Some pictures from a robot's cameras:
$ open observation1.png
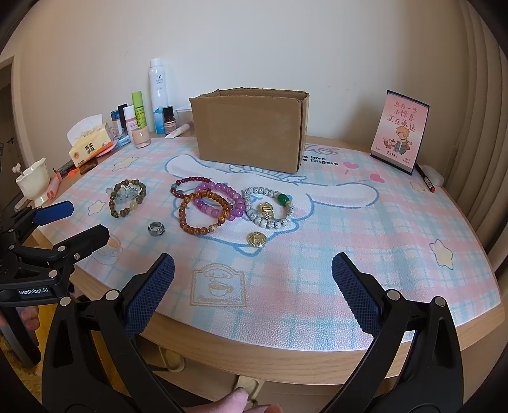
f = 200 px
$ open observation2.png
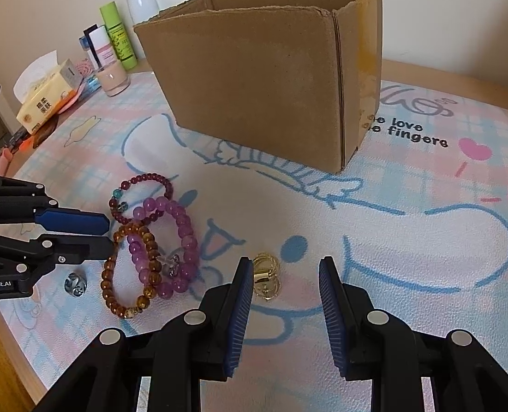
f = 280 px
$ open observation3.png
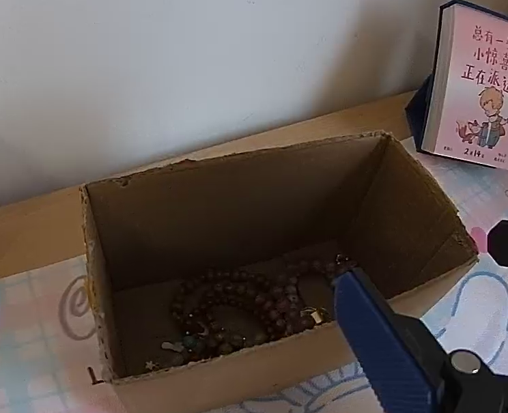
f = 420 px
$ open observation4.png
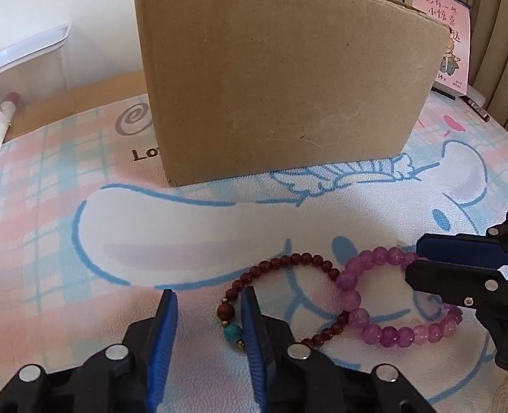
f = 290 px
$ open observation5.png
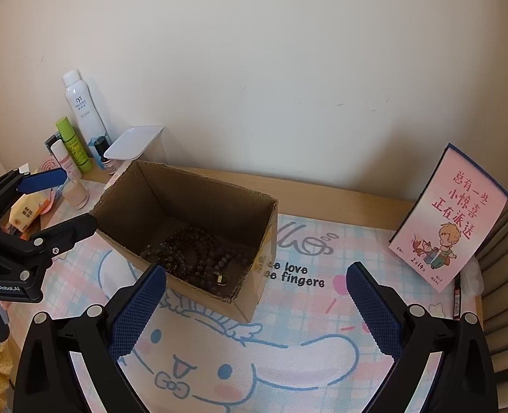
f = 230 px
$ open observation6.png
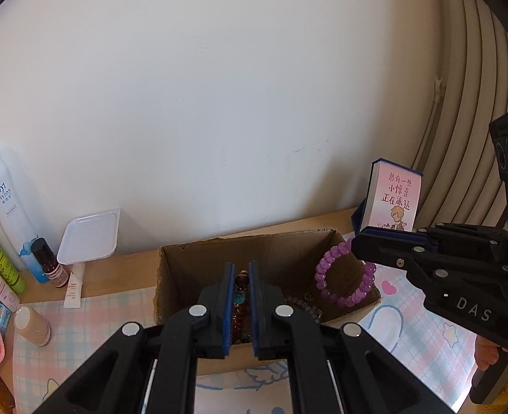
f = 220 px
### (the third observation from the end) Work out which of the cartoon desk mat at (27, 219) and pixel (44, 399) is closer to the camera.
pixel (44, 399)

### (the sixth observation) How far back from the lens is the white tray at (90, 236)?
22.4 centimetres

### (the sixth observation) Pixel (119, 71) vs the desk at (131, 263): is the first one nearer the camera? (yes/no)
yes

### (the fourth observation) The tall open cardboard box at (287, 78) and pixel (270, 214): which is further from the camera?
pixel (270, 214)

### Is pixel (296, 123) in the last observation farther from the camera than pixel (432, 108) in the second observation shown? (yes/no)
yes

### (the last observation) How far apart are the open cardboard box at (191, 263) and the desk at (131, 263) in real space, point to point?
16.8 centimetres

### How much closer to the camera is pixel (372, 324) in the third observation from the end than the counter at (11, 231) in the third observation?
17.5 centimetres

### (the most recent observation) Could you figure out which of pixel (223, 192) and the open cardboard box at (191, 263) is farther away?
pixel (223, 192)

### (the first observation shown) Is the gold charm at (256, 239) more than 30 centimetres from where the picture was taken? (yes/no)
no

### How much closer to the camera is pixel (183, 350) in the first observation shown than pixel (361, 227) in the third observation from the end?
5.9 centimetres

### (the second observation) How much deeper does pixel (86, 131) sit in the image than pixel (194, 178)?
11.5 centimetres

